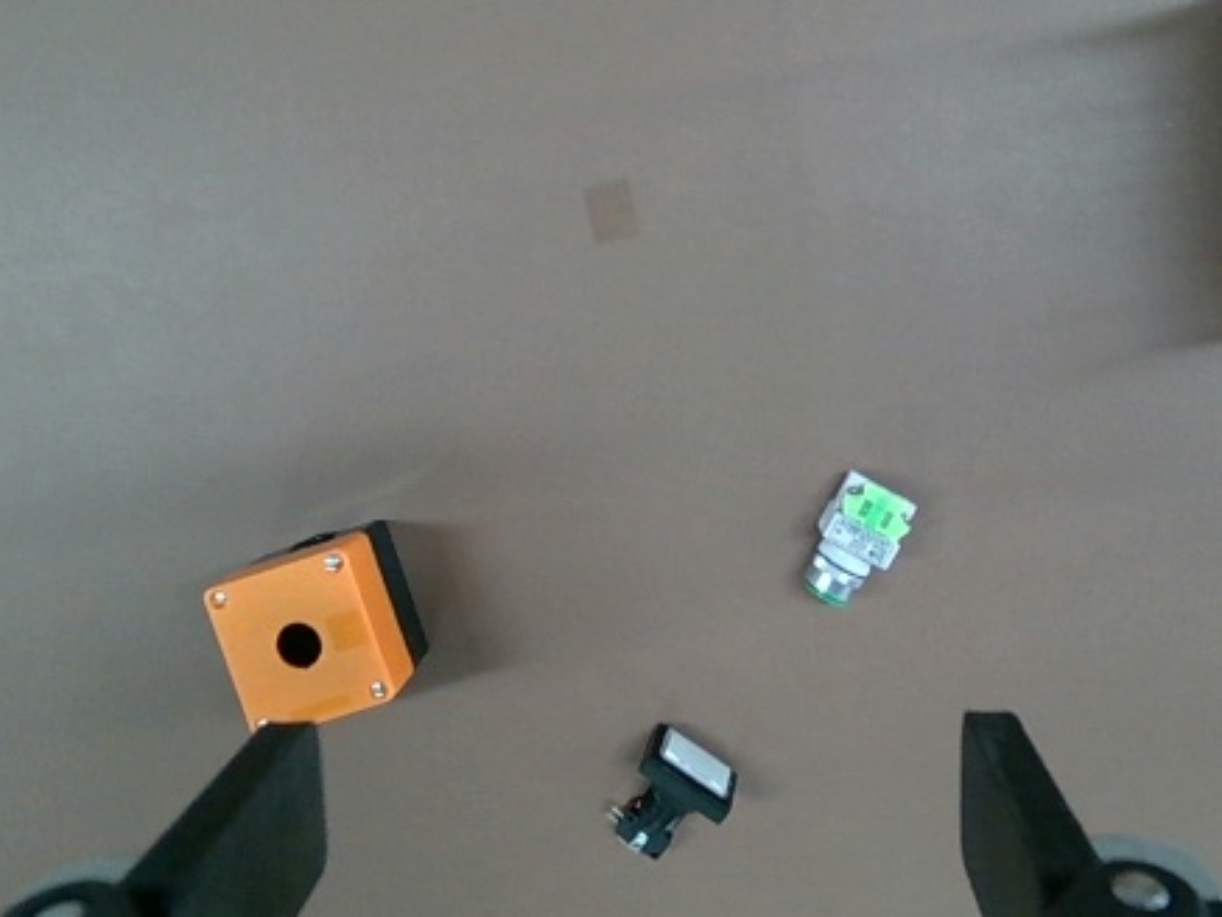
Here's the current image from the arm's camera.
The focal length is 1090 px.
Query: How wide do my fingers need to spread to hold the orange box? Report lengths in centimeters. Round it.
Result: 9 centimetres.
